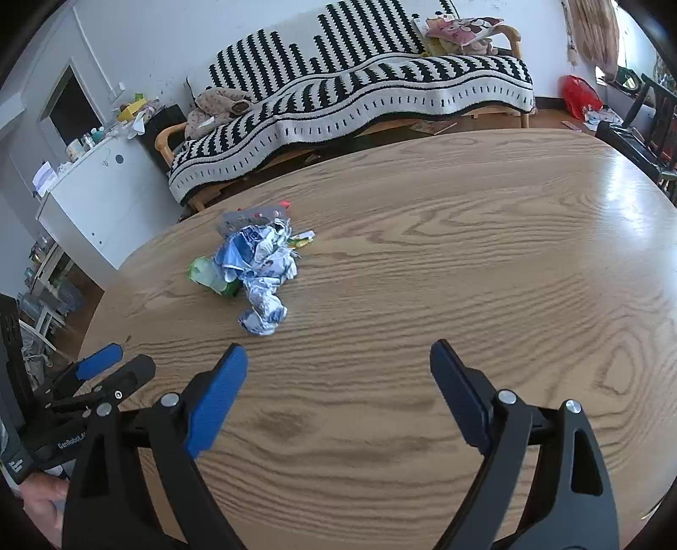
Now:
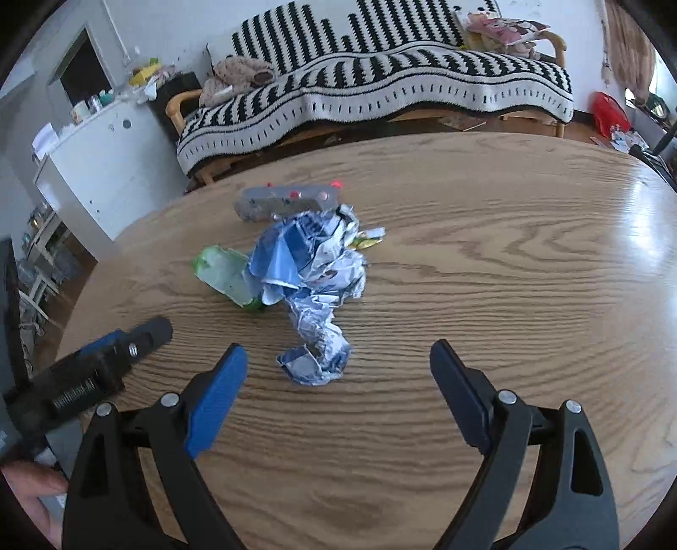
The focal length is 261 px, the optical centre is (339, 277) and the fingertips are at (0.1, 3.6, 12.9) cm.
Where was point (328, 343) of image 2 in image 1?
[266, 304]
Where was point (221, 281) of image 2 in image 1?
[208, 281]
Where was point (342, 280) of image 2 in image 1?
[278, 267]
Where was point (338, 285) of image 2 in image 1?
[277, 271]
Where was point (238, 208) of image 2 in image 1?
[219, 229]
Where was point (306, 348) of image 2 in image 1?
[253, 309]
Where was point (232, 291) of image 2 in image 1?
[215, 285]
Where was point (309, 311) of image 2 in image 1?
[257, 287]
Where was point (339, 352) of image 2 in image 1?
[274, 310]
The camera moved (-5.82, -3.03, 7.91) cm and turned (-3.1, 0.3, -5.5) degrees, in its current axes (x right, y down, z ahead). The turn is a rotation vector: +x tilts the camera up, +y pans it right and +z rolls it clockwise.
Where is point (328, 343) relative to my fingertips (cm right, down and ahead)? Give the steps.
Match in image 1: (266, 304)
Lens distortion: small
With the camera's turn undone = (266, 304) rotated by (3.1, -0.3, 5.5) degrees = (263, 283)
Parallax in x = 263 − 328 = -65 px
Pixels from centre = 263 − 339 = -76 px
Depth = (focal length × move right − pixels from centre × move ahead) / parallax = (261 × (-5.82) − (-76) × 7.91) / (-65) = (-1519.02 − (-601.16)) / (-65) = -917.86 / (-65) = 14.1 cm
Right of the camera = (x − centre x) × depth / focal length = (328 − 339) × 14.1 / 261 = -0.6 cm
Down from the camera = (y − centre y) × depth / focal length = (343 − 277) × 14.1 / 261 = 3.6 cm
Offset = (right, down, depth) − fingertips = (-0.6, 3.6, 14.1) − (0.1, 3.6, 12.9) = (-0.7, 0.0, 1.2) cm
Between the fingers? maybe
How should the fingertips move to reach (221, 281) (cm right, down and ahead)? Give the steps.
Match in image 1: (208, 281)
Lens distortion: too large to triangulate
Depth ≈ 19.6 cm
Right of the camera ≈ -9.6 cm
Down from the camera ≈ 0.4 cm
Offset = (right, down, depth) − fingertips = (-9.6, 0.4, 19.6) − (0.1, 3.6, 12.9) = (-9.7, -3.2, 6.7) cm
Between the fingers? no
